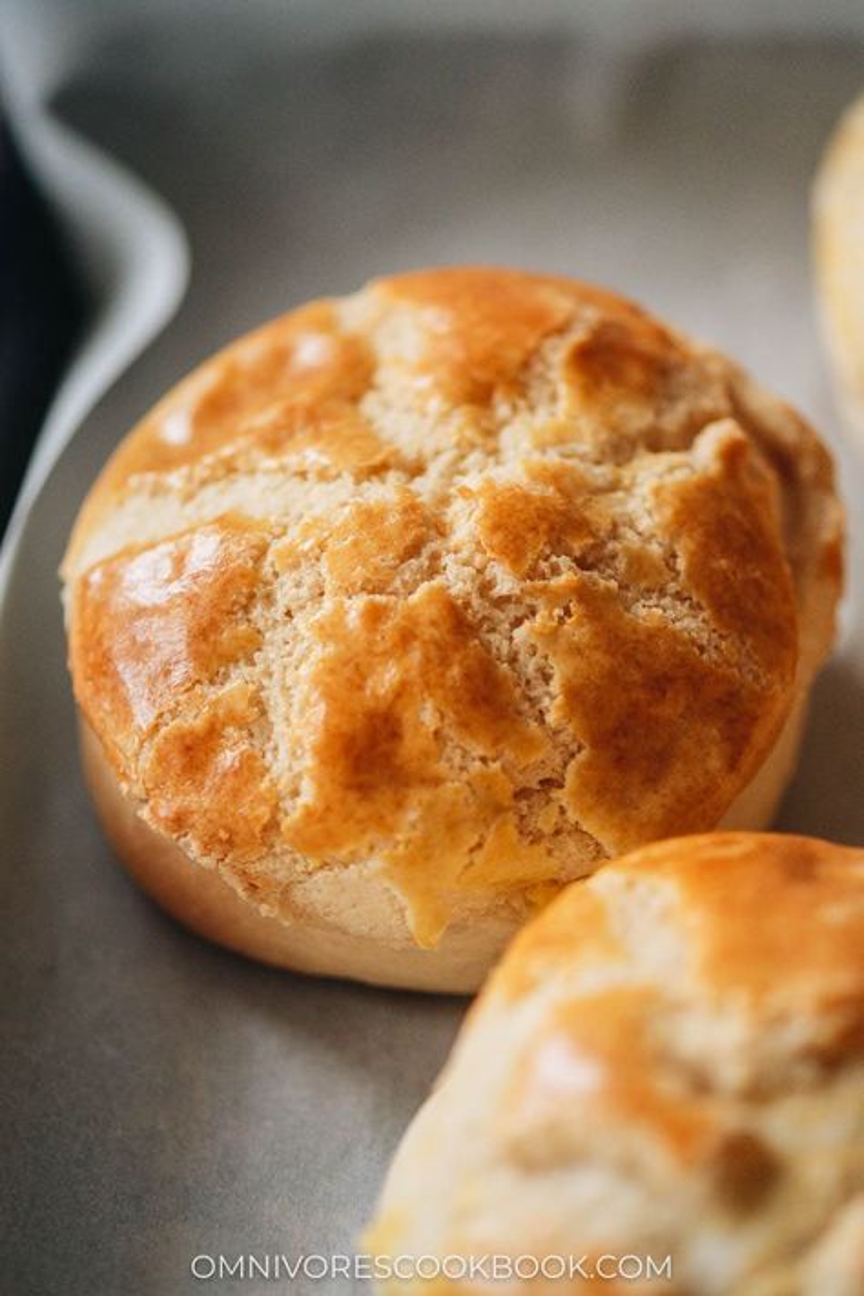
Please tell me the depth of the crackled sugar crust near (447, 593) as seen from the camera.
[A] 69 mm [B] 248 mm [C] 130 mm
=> B
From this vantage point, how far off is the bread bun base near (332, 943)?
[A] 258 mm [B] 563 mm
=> A
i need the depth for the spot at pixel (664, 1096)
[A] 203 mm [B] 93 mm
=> A
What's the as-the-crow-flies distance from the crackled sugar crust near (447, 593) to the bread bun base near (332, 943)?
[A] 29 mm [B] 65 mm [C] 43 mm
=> C
